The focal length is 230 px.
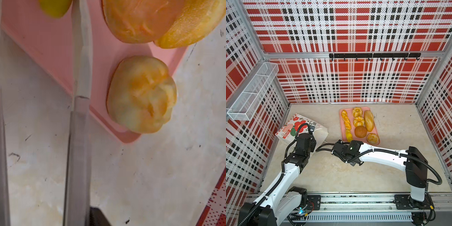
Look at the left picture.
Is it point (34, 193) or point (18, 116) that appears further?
point (34, 193)

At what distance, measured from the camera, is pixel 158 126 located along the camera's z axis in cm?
27.5

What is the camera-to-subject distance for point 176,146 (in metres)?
0.436

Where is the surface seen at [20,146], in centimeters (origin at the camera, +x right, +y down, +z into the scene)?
(-8.2, 3.0, 19.9)

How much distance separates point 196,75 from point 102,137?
0.217 metres

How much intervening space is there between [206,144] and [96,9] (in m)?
0.385

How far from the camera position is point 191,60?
407mm

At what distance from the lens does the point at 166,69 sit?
274 millimetres

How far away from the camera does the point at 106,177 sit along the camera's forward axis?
311 mm

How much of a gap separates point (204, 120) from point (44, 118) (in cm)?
35.7

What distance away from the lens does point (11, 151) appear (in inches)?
7.59

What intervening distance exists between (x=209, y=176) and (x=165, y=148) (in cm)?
21.7

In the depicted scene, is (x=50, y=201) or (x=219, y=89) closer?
(x=50, y=201)

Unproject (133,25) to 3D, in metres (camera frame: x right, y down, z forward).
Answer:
(0.017, -0.076, 0.227)

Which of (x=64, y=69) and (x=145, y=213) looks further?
(x=145, y=213)

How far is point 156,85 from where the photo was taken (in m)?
0.258

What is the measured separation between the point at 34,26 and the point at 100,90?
0.105 metres

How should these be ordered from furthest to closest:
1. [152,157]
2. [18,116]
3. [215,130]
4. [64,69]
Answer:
[215,130] → [152,157] → [64,69] → [18,116]

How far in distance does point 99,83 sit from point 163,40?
0.316 ft

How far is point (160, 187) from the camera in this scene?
43.2 centimetres

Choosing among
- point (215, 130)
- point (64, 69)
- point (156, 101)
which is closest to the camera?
point (64, 69)

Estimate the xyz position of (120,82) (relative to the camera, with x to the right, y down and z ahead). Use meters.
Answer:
(0.006, -0.030, 0.254)

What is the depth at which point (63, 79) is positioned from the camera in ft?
0.708
